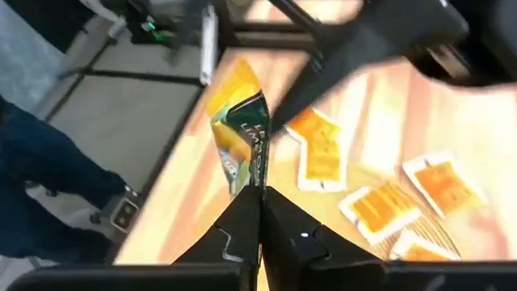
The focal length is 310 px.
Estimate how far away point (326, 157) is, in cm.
47.4
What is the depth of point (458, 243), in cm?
36.7
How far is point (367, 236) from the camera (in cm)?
39.5
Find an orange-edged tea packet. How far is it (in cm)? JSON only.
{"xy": [379, 207], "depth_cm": 40.9}
